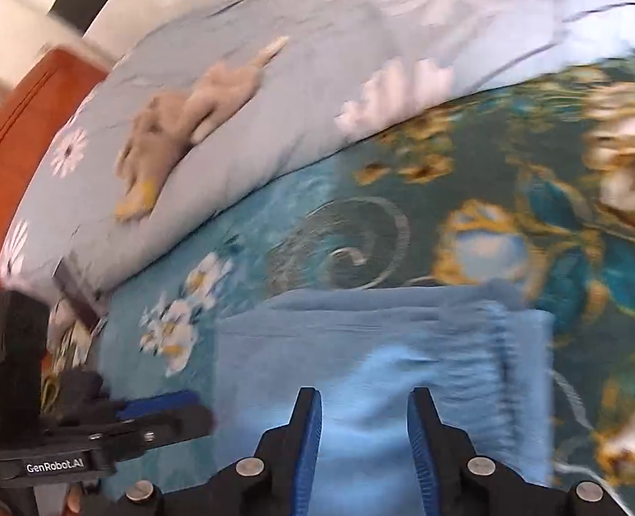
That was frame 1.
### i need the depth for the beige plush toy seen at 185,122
~51.5 cm.

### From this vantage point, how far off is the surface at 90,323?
~60.6 cm.

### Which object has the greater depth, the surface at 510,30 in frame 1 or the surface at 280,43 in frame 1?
The surface at 280,43 in frame 1.

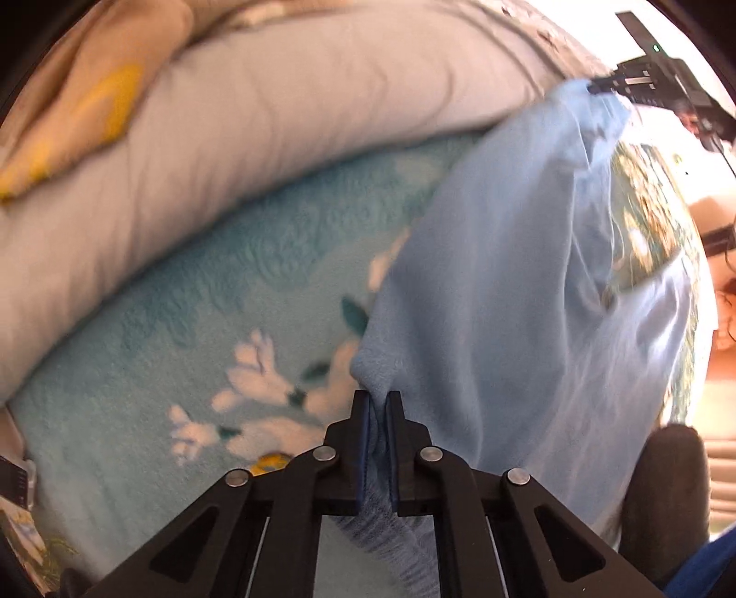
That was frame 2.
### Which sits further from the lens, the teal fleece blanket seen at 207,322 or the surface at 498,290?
The surface at 498,290.

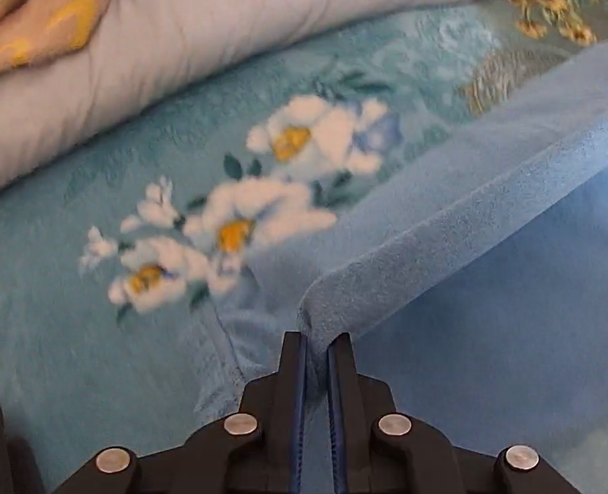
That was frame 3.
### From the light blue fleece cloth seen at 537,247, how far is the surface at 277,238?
~16.7 cm.

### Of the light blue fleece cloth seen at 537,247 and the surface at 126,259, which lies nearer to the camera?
The light blue fleece cloth seen at 537,247.

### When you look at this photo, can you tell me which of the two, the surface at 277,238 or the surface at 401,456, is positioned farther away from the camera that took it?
The surface at 277,238.

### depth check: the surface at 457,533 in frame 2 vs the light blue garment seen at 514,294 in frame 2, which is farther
The light blue garment seen at 514,294 in frame 2.

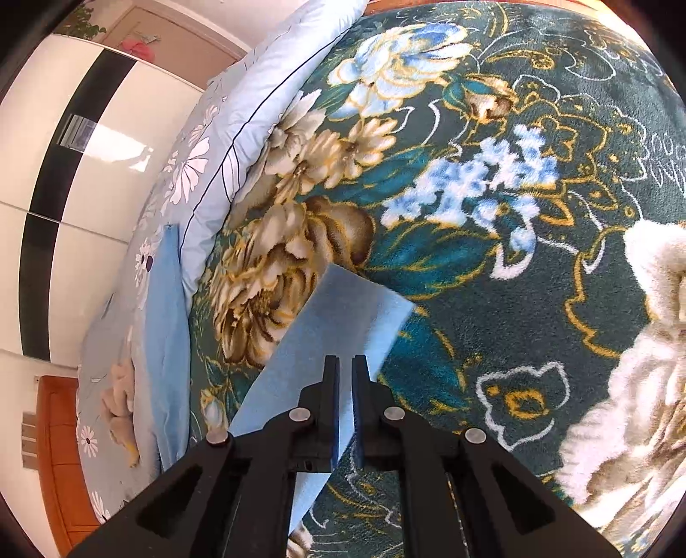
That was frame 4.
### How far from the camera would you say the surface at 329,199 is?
~21.6 cm.

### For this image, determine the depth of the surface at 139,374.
~39.8 cm.

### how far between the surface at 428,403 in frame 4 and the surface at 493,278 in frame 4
~7.9 cm.

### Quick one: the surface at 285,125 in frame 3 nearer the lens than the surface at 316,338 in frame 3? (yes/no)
No.

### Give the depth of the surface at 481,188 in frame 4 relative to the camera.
~13.8 cm.

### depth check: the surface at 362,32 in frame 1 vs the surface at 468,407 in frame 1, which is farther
The surface at 362,32 in frame 1.

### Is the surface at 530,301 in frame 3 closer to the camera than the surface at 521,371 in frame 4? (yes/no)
No.

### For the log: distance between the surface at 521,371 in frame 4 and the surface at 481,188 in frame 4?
~11.0 cm.

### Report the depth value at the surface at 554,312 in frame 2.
~17.4 cm.

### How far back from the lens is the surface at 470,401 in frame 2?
~15.4 cm.

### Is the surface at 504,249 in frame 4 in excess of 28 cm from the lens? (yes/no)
No.

